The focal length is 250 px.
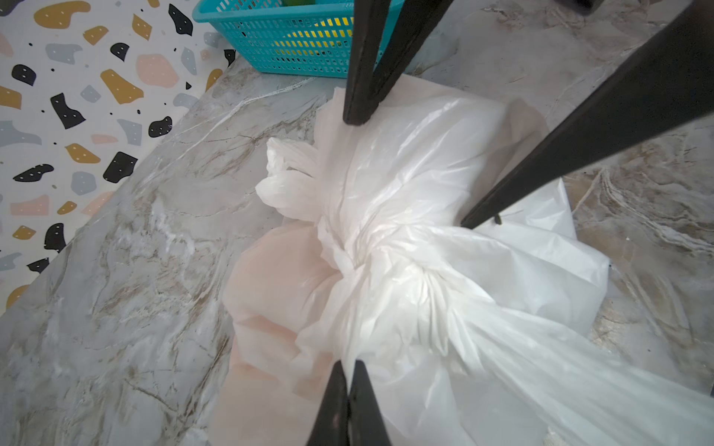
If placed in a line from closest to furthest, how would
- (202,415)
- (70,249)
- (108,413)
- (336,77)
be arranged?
(202,415) → (108,413) → (336,77) → (70,249)

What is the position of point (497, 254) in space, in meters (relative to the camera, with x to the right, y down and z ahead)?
(0.059, 0.007, 0.102)

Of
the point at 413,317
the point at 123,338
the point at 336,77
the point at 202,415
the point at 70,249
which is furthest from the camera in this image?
the point at 70,249

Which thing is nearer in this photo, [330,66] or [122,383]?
[122,383]

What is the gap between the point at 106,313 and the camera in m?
0.34

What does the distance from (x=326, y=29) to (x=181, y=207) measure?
0.30 m

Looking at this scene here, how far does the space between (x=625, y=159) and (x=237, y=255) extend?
41.3 cm

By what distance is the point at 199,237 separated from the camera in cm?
34.1

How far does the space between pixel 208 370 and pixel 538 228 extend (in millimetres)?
312

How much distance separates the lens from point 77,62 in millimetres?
375

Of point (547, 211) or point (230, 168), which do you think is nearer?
point (547, 211)

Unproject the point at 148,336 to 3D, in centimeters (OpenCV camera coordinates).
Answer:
(-24.6, 11.4, 30.3)

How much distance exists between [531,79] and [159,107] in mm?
600

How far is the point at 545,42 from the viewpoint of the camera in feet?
1.00

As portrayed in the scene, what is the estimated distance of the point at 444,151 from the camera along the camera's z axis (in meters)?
0.11

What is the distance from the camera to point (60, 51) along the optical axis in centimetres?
35.9

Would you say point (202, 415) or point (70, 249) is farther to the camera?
point (70, 249)

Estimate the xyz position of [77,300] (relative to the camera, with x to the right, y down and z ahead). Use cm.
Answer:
(-39.8, 8.7, 36.2)

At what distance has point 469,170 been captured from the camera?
0.11 meters

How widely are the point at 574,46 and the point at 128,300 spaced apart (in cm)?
62.7

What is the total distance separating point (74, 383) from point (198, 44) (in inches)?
21.27

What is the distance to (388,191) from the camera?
110 mm

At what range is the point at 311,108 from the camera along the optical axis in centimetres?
37.7
